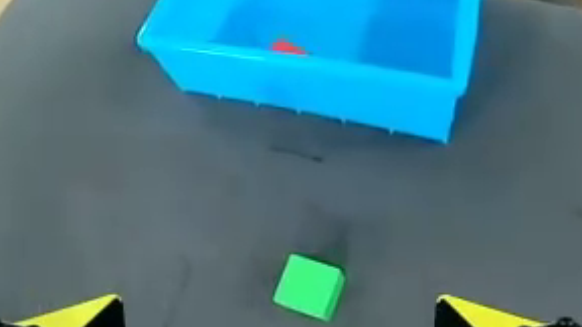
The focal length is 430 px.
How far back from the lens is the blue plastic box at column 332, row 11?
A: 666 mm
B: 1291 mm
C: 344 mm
C: 344 mm
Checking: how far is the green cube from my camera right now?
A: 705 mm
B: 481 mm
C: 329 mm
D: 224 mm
D: 224 mm
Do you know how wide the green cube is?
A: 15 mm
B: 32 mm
B: 32 mm
